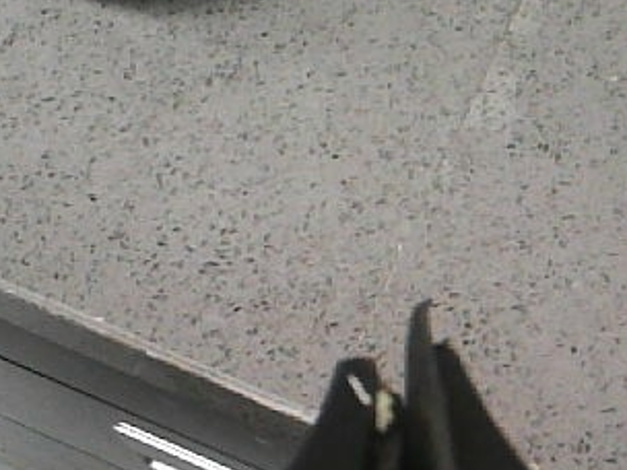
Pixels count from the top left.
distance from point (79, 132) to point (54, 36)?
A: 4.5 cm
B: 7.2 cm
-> A
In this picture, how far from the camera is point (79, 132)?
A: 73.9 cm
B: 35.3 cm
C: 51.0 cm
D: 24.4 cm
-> B
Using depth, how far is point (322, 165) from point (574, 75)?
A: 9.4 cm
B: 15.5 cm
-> A
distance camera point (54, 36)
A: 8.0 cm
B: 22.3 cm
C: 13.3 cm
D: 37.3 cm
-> D
